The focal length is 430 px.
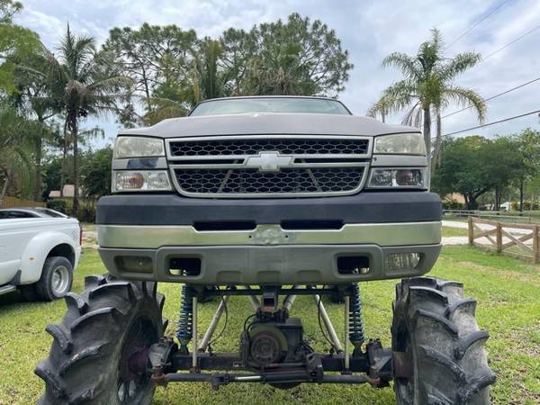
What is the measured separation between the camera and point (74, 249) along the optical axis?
7.35m

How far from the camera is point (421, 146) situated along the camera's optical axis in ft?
7.53

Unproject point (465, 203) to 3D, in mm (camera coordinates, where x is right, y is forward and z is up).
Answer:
(26341, 57906, -182)

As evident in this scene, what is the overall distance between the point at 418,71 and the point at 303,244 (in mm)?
21028

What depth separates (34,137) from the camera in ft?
61.7

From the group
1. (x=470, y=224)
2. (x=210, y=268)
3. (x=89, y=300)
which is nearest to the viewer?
(x=210, y=268)

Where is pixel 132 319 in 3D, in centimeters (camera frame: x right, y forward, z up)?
(-86, 269, -73)

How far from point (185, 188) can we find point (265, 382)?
1.19 m

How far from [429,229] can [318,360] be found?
102 cm

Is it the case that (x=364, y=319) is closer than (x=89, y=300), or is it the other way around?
(x=89, y=300)

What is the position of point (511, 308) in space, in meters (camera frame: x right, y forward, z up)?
(3.39, 6.04, -1.48)

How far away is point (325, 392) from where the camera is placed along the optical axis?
351 cm

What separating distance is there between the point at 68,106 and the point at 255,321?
85.8 ft

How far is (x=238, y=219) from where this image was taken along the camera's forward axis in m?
2.06

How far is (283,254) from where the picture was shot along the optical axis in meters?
2.04

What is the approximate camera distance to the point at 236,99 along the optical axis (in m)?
3.94

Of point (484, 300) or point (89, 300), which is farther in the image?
point (484, 300)

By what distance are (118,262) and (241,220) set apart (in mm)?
697

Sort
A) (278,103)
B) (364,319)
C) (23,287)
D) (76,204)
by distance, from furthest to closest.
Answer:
1. (76,204)
2. (23,287)
3. (364,319)
4. (278,103)

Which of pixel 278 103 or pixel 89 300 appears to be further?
pixel 278 103

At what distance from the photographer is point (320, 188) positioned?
7.17 ft

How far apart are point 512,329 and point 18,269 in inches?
255

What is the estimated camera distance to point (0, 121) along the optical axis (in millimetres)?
14516
